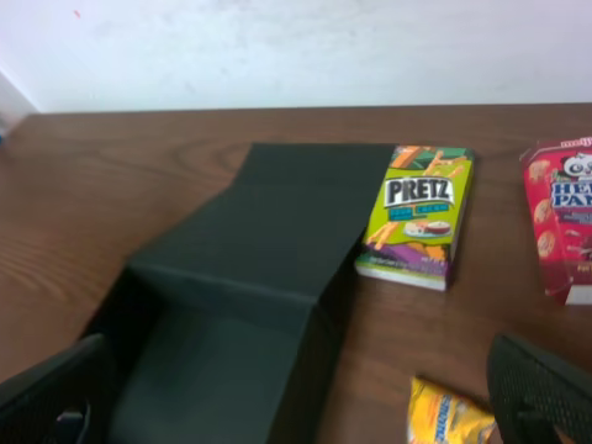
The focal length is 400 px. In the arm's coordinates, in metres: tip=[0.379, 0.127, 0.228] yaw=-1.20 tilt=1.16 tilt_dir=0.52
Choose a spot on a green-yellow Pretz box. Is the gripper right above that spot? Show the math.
Green-yellow Pretz box: at (411, 236)
Spot straight below the gripper: below the image
Error right in the image: about 0.035 m
Error up in the image: about 0.185 m
Image right, in the arm's axes = (cos(yaw), sin(yaw)) = (cos(-1.20), sin(-1.20)) = (0.362, -0.932)
Image up, in the arm's axes = (-sin(yaw), cos(yaw)) = (0.932, 0.362)
Move = error right * image right + error up * image up = 0.035 * (0.362, -0.932) + 0.185 * (0.932, 0.362) = (0.185, 0.034) m
Goal = tip + move = (0.379, 0.127) + (0.185, 0.034) = (0.564, 0.161) m
Length of the move = sqrt(0.185^2 + 0.034^2) = 0.188 m
Lined up (within 0.02 m)? 0.188 >= 0.02, so no
